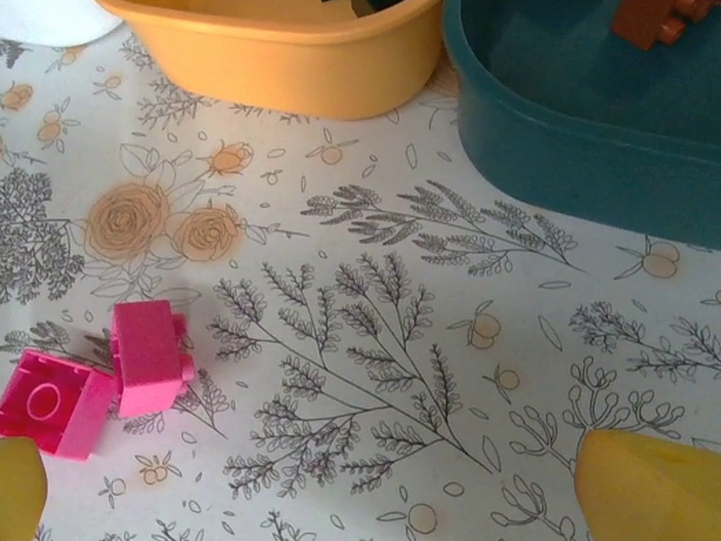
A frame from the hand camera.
Hey, quick one: is the pink lego at (54, 402) or the orange tray at (237, 33) closer to the gripper's fingertips?
pink lego
Compared with the orange tray at (237, 33), which side is the teal tray at (592, 127) on in the image, left or right?
right
Gripper should avoid the teal tray at (592, 127). Up or down in the image?
down
Quick check: if the gripper pushes 1 in straight ahead, do the fingertips go beyond the teal tray at (592, 127)?
No.
